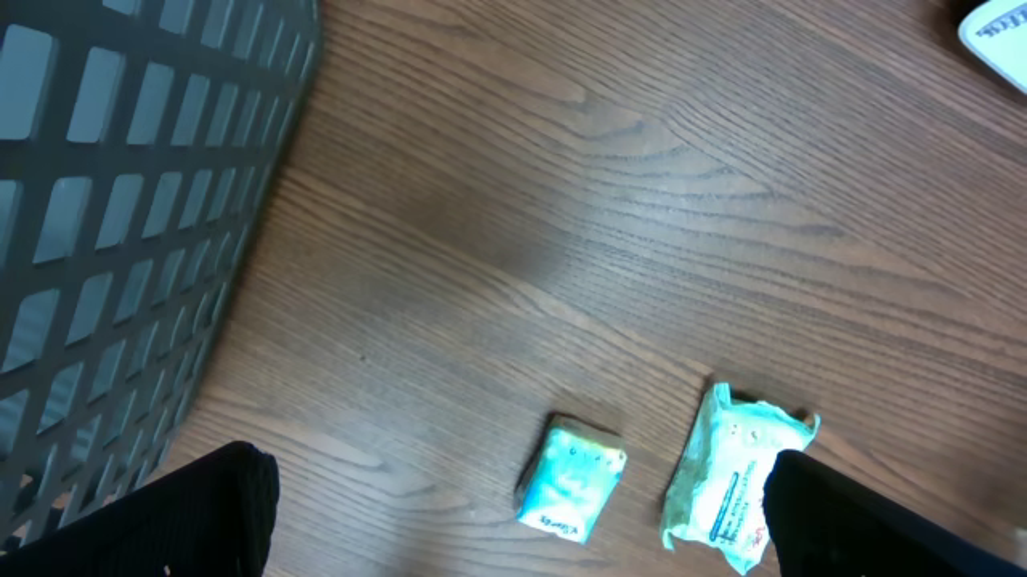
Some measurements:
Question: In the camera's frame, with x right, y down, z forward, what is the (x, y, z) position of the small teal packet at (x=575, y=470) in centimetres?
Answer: (3.8, 11.7, 33.7)

